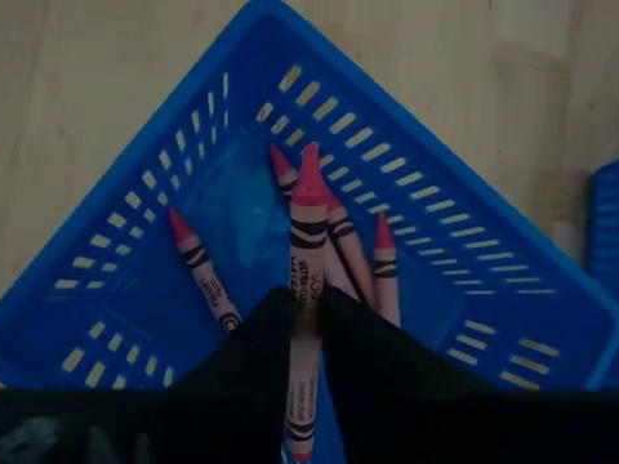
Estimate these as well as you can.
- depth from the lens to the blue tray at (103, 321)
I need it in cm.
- The blue tray at (103, 321) sits about 13.2 centimeters away.
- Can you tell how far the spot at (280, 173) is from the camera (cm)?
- Depth: 15.7 centimeters.
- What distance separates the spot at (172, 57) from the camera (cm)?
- Depth: 15.3 centimeters.
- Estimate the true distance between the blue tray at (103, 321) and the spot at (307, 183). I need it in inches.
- approx 3.5 inches
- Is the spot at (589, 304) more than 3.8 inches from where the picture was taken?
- Yes
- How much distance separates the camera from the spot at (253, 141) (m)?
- That's 0.157 meters.
